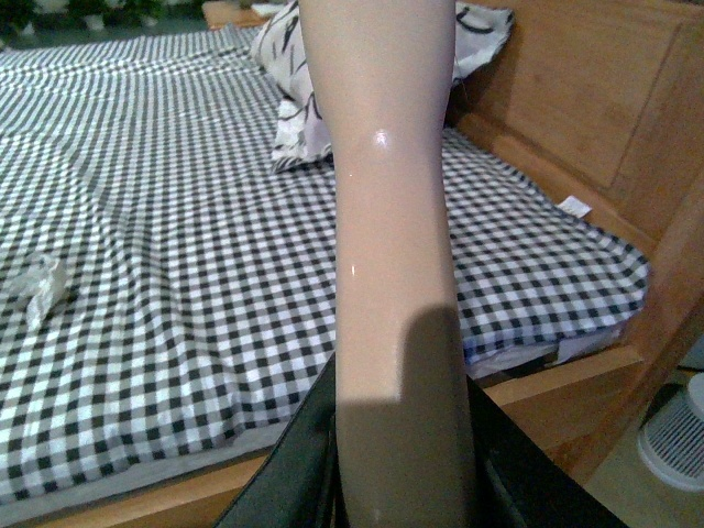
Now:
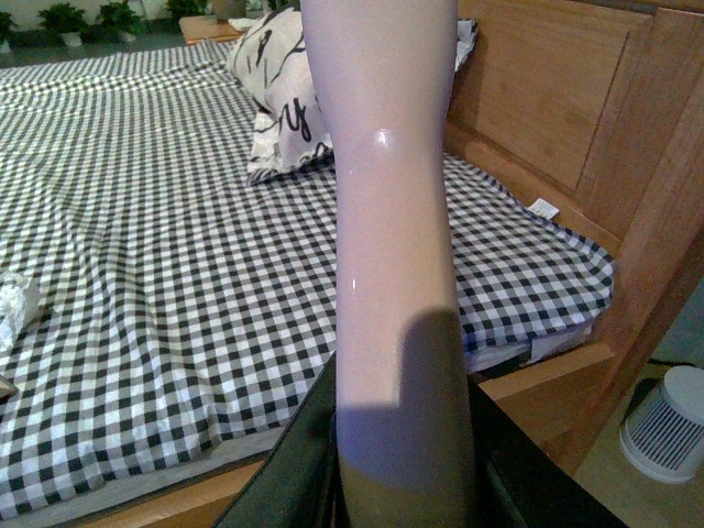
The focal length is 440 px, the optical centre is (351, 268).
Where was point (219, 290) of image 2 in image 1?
[243, 278]
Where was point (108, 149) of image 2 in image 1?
[132, 132]
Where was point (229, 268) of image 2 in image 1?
[253, 257]
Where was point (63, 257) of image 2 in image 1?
[88, 240]
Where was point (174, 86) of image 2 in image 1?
[197, 71]
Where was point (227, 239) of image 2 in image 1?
[251, 227]
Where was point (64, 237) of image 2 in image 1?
[89, 219]
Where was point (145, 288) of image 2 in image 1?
[170, 274]
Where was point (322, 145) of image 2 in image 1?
hidden
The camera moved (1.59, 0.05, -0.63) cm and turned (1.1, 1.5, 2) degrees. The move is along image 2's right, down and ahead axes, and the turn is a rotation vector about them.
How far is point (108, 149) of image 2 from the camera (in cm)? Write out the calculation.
Match in image 1: (132, 132)
Lens distortion: small
Corrected for the turn = (132, 132) rotated by (-1.1, -1.5, -2) degrees = (114, 147)
Shift in x = 114 - 108 = 6 px, too small to triangulate
Depth by eye ≈ 80.9 cm
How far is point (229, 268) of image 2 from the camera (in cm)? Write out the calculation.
Match in image 1: (253, 257)
Lens distortion: small
Corrected for the turn = (253, 257) rotated by (-1.1, -1.5, -2) degrees = (241, 269)
Shift in x = 241 - 229 = 12 px
Pixels from centre = 241 - 351 = -110 px
Depth = (focal length × move right - pixels from centre × move ahead) / shift = (440 × 1.59 - (-110) × (-0.63)) / 12 = (699.6 - 69.3) / 12 = 630.3 / 12 = 52.5 cm
